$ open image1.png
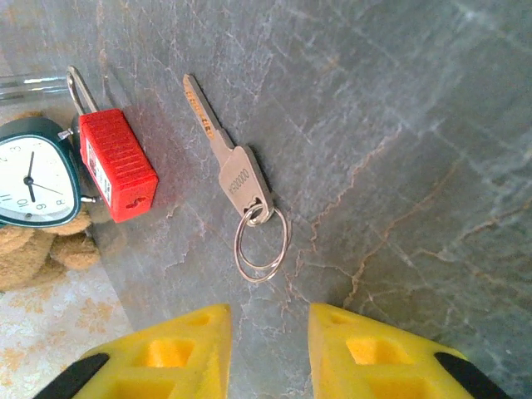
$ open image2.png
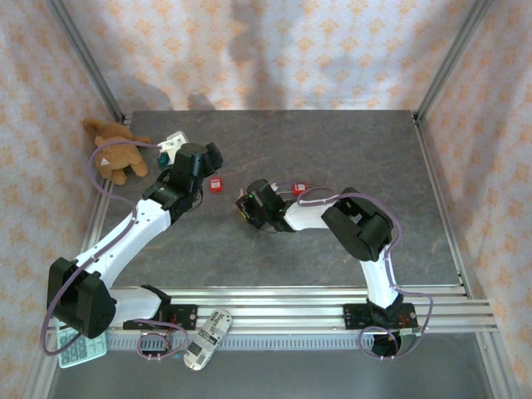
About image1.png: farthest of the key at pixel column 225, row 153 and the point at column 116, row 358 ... the key at pixel column 225, row 153
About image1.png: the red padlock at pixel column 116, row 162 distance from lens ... 15.2 centimetres
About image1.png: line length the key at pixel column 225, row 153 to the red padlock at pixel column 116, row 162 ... 7.8 centimetres
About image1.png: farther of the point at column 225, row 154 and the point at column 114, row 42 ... the point at column 114, row 42
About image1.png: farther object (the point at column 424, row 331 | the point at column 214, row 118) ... the point at column 214, row 118
